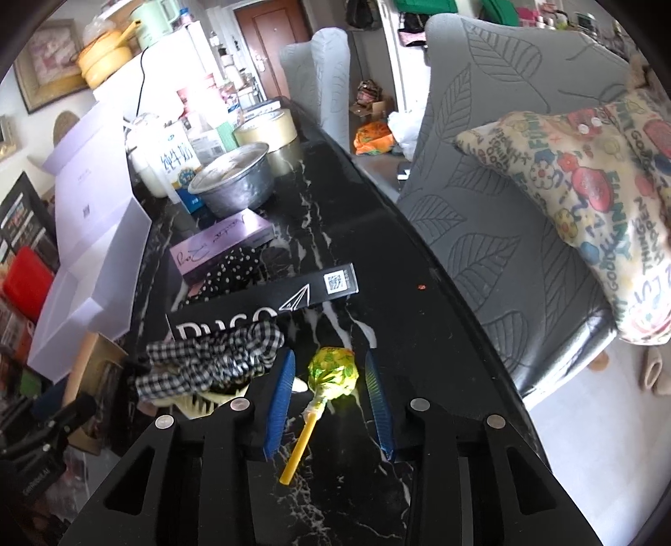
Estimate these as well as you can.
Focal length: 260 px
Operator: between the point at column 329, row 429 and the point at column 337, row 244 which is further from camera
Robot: the point at column 337, row 244
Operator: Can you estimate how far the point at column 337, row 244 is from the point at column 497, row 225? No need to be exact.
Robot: about 20cm
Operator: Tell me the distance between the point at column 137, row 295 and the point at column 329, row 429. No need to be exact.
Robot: about 26cm
